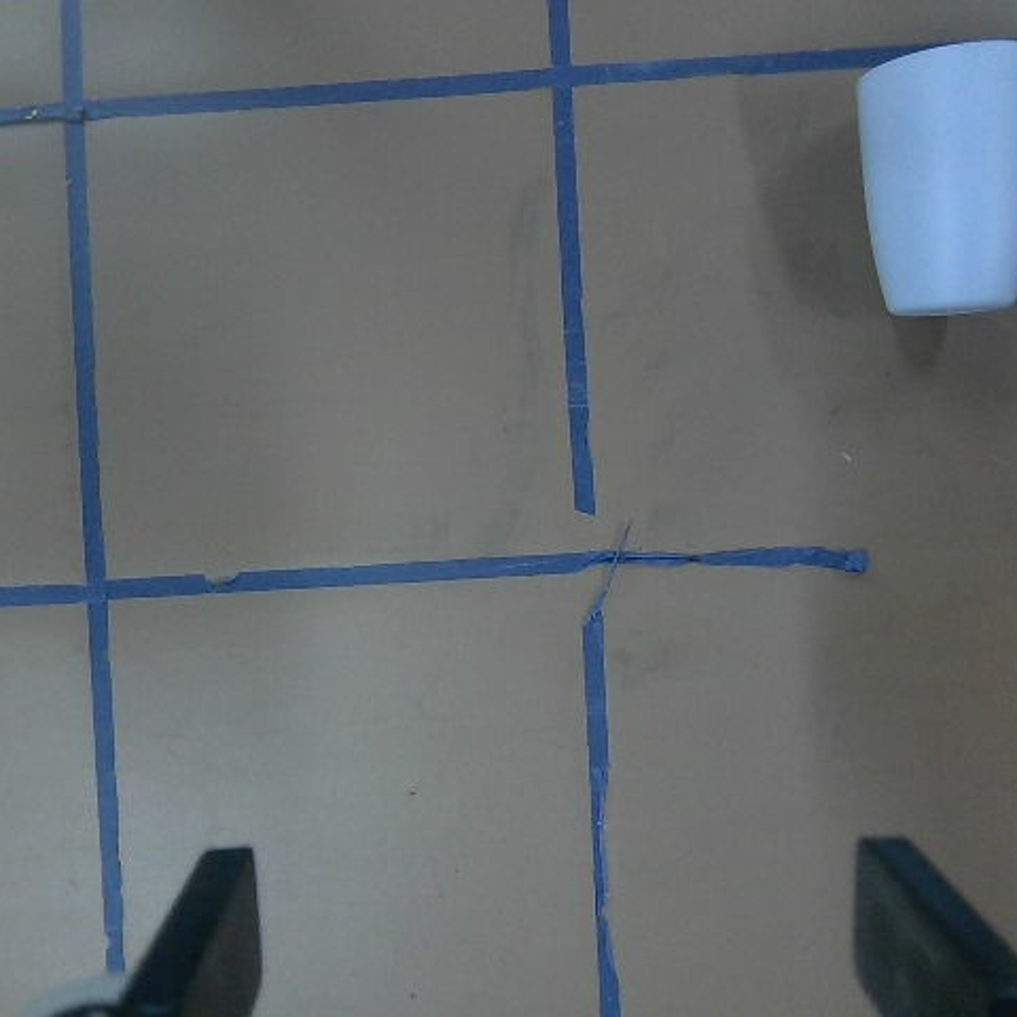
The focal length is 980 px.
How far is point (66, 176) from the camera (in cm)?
48.4
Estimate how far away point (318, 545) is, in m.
0.483
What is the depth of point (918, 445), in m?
0.477
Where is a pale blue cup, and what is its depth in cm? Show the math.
Pixel: (950, 115)
Opposite edges: (953, 45), (953, 312)
Size in pixels = 312 - 45 = 267 px
Real size ≈ 10.9 cm
Depth = focal length × real size / size in pixels = 980 × 10.9 / 267 = 40.0 cm
